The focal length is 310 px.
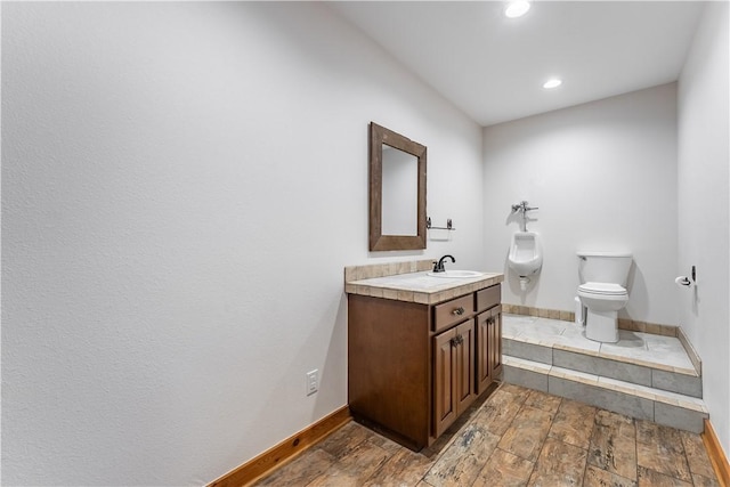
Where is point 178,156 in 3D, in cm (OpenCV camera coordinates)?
(-72, -33, 120)

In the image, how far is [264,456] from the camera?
1457 millimetres

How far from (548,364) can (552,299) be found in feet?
3.69

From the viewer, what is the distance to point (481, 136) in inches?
147

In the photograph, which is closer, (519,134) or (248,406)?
(248,406)

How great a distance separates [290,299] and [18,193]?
102 centimetres

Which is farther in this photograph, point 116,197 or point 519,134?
point 519,134

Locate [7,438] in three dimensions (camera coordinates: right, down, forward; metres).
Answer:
(-1.00, 0.55, 0.88)

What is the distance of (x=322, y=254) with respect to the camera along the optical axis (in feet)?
5.78

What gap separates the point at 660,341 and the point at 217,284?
3.38 meters

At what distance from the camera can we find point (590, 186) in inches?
122

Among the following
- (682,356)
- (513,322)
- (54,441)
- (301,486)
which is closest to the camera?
(54,441)

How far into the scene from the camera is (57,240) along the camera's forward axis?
95cm

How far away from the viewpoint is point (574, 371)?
7.50 ft

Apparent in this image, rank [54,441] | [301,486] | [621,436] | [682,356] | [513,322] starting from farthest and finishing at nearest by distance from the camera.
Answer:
1. [513,322]
2. [682,356]
3. [621,436]
4. [301,486]
5. [54,441]

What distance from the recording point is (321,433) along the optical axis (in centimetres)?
173

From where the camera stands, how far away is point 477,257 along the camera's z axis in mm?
3596

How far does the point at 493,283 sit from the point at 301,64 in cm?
184

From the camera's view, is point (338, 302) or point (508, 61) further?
point (508, 61)

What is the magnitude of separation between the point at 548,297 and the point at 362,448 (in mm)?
2632

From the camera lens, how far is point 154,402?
44.9 inches

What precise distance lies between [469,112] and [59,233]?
3.40m

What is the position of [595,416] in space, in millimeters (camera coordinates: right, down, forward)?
(1429, 1073, 1939)
